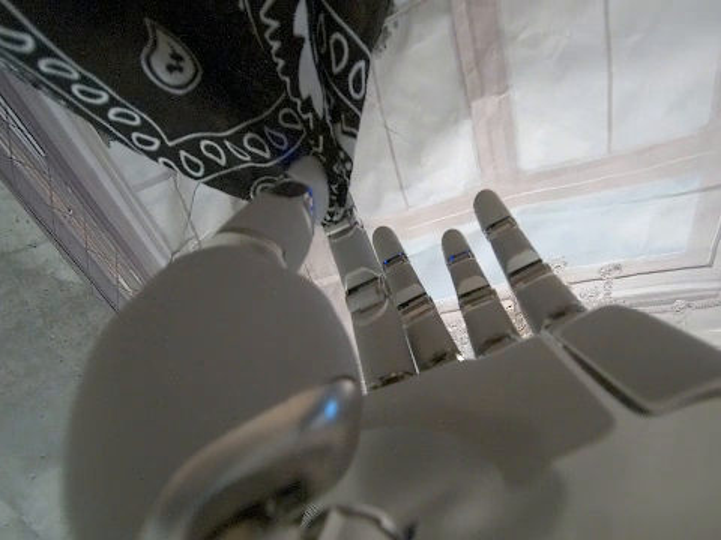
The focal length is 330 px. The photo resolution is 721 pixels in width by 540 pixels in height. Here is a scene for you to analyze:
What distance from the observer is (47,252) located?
0.726m

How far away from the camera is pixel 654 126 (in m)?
0.261

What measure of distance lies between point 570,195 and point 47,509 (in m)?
0.954

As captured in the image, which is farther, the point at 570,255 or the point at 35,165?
the point at 35,165

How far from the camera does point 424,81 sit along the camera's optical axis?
1.004 feet

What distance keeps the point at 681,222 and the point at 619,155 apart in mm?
100

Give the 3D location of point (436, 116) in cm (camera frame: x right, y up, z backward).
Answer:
(7.3, 13.3, -31.0)

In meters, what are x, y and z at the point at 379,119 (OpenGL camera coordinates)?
(0.021, 0.138, -0.337)

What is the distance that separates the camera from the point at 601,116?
0.878ft

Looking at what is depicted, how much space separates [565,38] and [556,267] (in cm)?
21.2

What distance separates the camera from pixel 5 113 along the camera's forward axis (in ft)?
1.775

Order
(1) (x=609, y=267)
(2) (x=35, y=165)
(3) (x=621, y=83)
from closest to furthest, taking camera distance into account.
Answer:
(3) (x=621, y=83), (1) (x=609, y=267), (2) (x=35, y=165)

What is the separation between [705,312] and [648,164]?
0.662 feet

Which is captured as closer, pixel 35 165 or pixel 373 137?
pixel 373 137

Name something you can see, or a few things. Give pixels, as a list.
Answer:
- bandana [229, 75]

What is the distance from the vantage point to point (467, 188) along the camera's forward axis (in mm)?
333

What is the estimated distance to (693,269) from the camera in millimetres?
318

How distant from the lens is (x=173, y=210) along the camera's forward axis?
0.551m
